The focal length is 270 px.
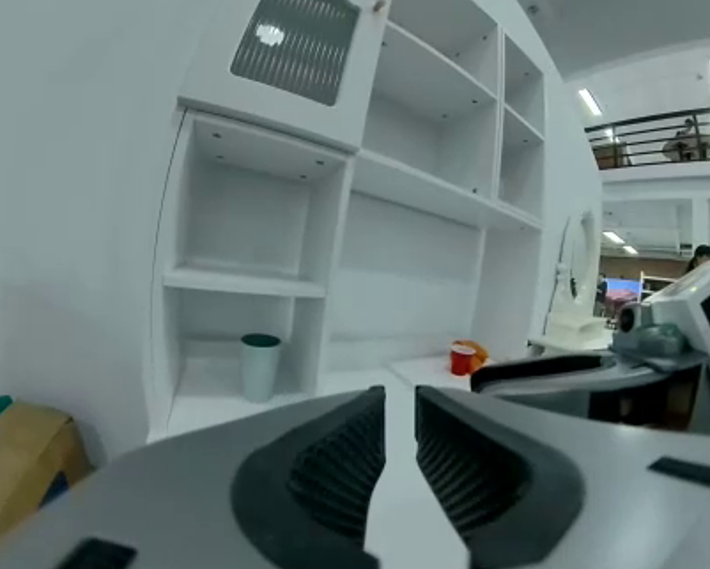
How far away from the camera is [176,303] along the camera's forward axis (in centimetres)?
46.9

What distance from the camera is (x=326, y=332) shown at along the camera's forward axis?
1.568 feet

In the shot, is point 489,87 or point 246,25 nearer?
point 246,25

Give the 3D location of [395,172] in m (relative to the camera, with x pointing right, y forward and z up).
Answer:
(0.079, 0.504, 0.225)

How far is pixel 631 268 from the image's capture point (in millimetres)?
4337

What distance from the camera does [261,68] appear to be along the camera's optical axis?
1.106 ft

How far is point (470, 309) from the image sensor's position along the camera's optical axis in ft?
3.222

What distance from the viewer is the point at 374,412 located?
0.337 feet

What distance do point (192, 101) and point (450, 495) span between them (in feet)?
1.602

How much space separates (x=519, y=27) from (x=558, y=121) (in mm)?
608

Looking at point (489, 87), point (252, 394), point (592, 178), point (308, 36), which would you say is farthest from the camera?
point (592, 178)

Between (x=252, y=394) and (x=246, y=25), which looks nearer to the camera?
(x=246, y=25)

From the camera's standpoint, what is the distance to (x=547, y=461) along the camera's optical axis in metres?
0.047

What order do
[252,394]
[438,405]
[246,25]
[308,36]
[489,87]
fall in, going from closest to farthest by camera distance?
1. [438,405]
2. [246,25]
3. [308,36]
4. [252,394]
5. [489,87]

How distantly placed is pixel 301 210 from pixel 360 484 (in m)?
0.632

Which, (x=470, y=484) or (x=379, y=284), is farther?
(x=379, y=284)

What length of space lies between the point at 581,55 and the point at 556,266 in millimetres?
4296

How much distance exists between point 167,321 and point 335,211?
0.335 metres

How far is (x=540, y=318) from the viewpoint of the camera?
49.53 inches

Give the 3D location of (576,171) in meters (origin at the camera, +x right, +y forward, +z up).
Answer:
(1.450, 1.301, 0.731)

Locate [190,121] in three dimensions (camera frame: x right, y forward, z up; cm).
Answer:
(-24.9, 32.6, 22.9)

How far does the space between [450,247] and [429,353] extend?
0.382m

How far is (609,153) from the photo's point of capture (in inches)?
104.19
